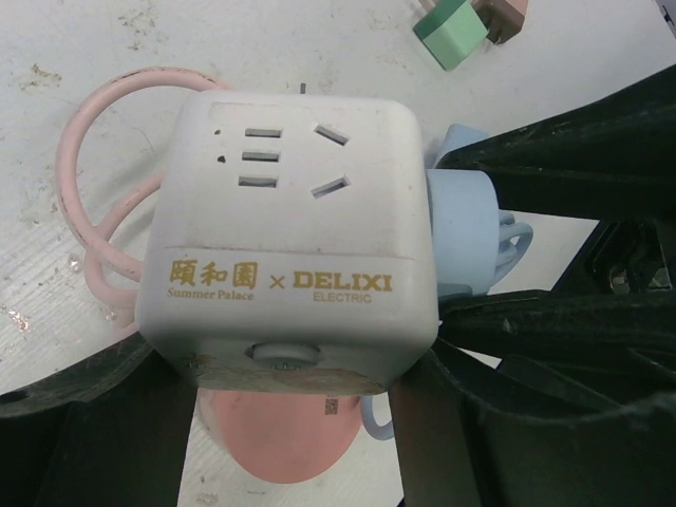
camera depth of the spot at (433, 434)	0.089 metres
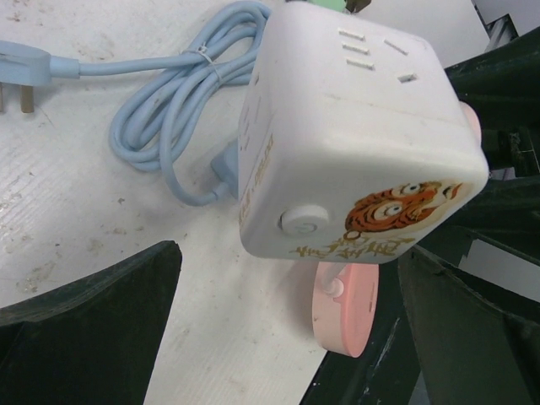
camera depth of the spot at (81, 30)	0.250 metres
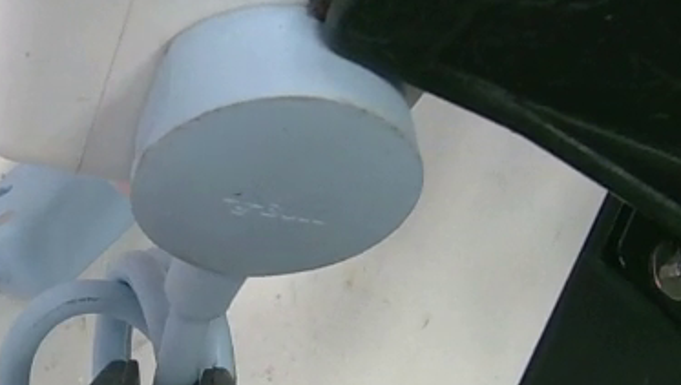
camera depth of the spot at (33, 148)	0.103 metres
